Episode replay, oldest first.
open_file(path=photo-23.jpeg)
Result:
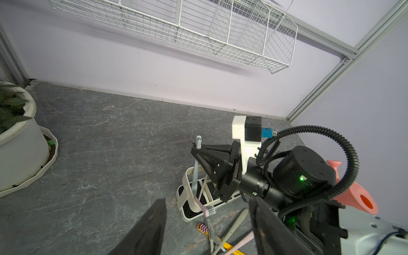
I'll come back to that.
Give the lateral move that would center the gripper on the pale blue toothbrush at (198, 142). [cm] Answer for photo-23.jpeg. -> left: 1.4
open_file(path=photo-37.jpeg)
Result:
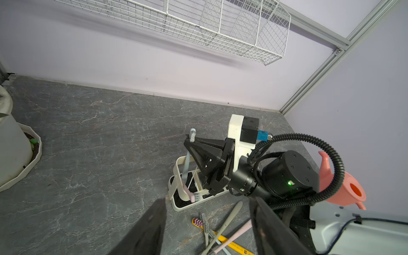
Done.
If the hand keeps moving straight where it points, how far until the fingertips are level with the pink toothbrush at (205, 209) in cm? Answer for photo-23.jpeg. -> 11.8
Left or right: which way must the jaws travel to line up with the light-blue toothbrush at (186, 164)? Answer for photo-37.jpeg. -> left
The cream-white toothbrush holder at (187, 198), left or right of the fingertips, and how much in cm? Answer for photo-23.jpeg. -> left: 4.0
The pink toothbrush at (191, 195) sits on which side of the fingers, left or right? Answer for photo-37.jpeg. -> left
